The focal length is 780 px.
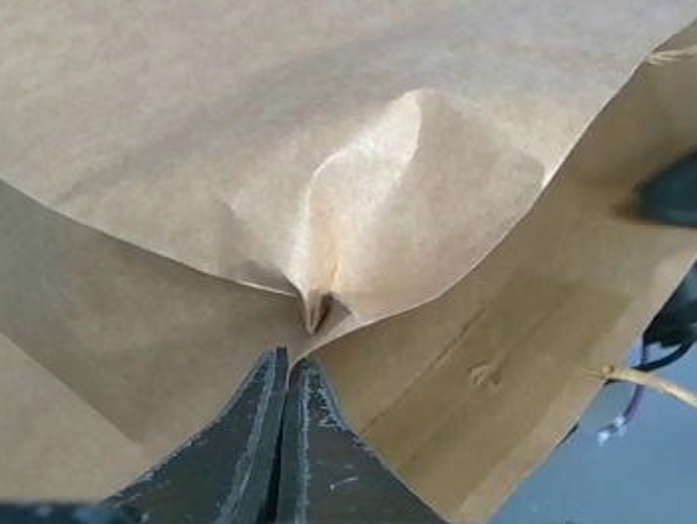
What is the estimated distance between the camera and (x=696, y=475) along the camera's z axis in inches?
28.18

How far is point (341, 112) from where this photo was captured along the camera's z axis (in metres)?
0.154

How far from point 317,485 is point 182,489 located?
0.048 feet

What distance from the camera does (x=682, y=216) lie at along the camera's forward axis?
0.889 feet

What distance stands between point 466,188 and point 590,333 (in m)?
0.132

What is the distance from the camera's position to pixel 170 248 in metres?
0.147

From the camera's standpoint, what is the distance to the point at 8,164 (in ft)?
0.556

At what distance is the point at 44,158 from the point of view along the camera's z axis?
0.169 m

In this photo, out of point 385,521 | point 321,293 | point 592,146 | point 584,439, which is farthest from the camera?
point 584,439

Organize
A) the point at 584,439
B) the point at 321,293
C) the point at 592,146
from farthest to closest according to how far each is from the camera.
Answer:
the point at 584,439, the point at 592,146, the point at 321,293

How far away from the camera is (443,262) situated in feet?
0.486

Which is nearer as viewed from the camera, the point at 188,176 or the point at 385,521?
the point at 385,521

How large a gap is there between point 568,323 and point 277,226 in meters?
0.159

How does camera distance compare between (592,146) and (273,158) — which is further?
(592,146)

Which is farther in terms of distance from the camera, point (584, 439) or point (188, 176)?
point (584, 439)

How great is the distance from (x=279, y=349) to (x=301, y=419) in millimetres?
39

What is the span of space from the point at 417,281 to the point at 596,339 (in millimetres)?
138

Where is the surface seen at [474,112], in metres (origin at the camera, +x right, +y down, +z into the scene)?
(0.025, -0.029, 0.156)

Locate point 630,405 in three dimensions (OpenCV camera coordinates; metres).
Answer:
(0.240, 0.123, 0.669)

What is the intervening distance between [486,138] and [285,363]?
0.195 ft

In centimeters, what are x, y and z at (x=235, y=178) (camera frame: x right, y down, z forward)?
(-2.2, -1.6, 15.0)

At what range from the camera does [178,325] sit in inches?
6.25

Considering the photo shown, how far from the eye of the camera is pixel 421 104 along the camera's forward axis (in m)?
0.155
